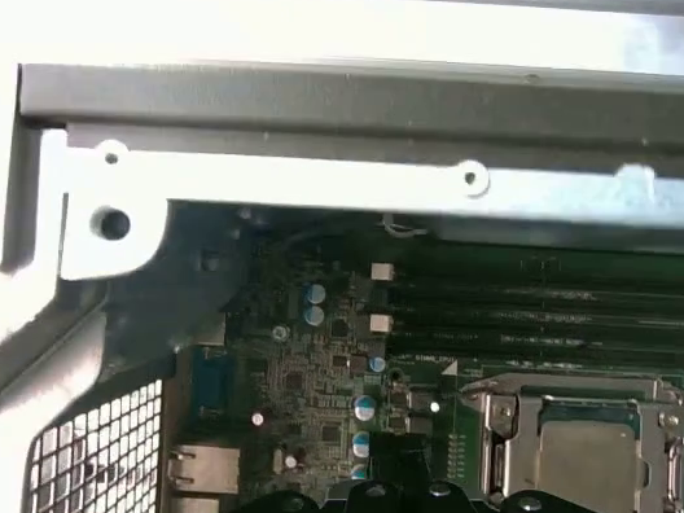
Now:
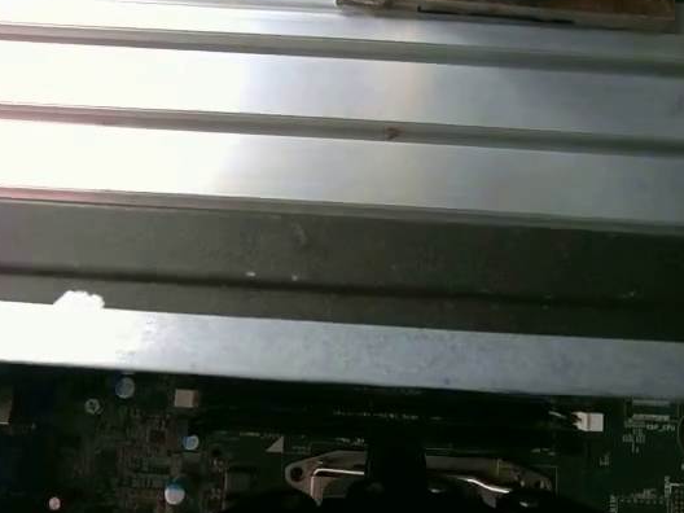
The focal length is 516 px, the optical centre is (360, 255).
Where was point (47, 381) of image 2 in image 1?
[235, 311]
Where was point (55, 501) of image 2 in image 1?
[258, 417]
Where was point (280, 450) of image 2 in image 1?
[454, 372]
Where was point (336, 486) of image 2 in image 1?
[508, 404]
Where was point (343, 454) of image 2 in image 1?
[514, 375]
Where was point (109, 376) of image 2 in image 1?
[294, 306]
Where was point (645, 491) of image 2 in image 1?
out of view
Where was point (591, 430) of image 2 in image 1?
out of view
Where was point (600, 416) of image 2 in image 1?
out of view
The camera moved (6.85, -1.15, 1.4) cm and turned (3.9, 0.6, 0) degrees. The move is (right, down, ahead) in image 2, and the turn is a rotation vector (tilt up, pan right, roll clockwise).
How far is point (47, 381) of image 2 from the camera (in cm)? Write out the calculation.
In image 1: (235, 311)
Lens distortion: small
Corrected for the turn = (235, 311) rotated by (-3.9, -0.6, 0) degrees = (228, 347)
Parallax in x = 228 - 47 = 181 px
Pixels from centre = 228 - 360 = -132 px
Depth = (focal length · move right - pixels from centre · move ahead) / parallax = (516 · 6.85 - (-132) · 1.4) / 181 = (3534.6 - (-184.8)) / 181 = 3719.4 / 181 = 20.5 cm
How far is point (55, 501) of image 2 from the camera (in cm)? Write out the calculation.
In image 1: (258, 417)
Lens distortion: small
Corrected for the turn = (258, 417) rotated by (-3.9, -0.6, 0) degrees = (250, 457)
Parallax in x = 250 - 55 = 195 px
Pixels from centre = 250 - 360 = -110 px
Depth = (focal length · move right - pixels from centre · move ahead) / parallax = (516 · 6.85 - (-110) · 1.4) / 195 = (3534.6 - (-154)) / 195 = 3688.6 / 195 = 18.9 cm
